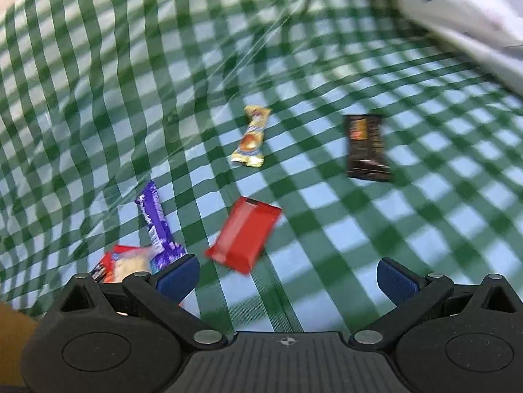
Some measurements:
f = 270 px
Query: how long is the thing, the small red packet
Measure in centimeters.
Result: about 8.0 cm
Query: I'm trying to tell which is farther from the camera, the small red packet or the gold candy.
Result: the gold candy
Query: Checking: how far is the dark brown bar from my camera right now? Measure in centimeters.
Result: about 31.7 cm
